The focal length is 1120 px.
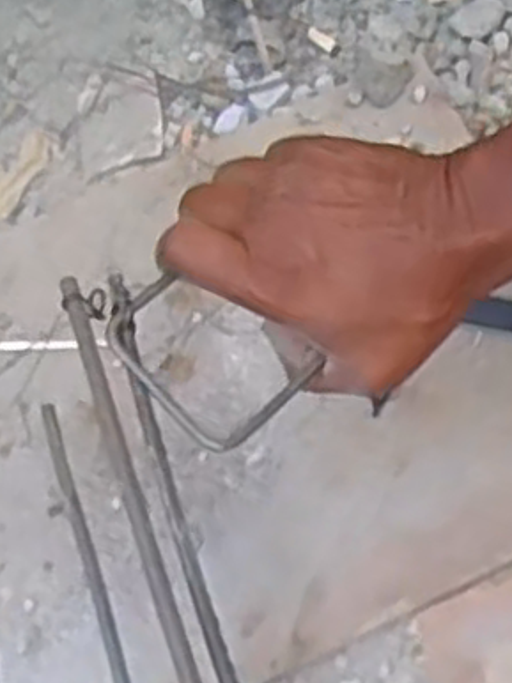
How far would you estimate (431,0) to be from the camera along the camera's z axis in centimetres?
73.7

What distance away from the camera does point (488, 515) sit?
59.2cm

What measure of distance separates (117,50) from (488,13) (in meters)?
0.259

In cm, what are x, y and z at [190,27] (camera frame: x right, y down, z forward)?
(-4.7, -22.1, 77.5)

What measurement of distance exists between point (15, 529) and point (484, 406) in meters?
0.264

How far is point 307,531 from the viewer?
2.007 ft

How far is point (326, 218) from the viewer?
17.48 inches

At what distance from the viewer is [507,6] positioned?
70.8 cm

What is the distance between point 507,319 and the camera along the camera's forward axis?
0.623 metres

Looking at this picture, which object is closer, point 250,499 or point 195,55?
point 250,499

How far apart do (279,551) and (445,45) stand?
335 mm

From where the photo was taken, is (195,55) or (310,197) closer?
(310,197)

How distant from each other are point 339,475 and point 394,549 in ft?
0.159

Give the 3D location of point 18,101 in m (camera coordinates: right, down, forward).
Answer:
(-0.163, -0.165, 0.774)

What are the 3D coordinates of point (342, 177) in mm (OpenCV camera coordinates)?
(35, -66, 451)

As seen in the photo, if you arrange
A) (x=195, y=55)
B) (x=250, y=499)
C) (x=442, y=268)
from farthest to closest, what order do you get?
(x=195, y=55) > (x=250, y=499) > (x=442, y=268)

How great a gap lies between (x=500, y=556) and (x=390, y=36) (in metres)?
0.347

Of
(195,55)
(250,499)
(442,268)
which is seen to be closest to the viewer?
(442,268)

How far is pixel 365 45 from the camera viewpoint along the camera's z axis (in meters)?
0.731

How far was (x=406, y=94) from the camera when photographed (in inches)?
27.60

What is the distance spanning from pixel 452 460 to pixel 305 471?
79 millimetres

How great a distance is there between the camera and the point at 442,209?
435 mm

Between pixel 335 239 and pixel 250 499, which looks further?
pixel 250 499
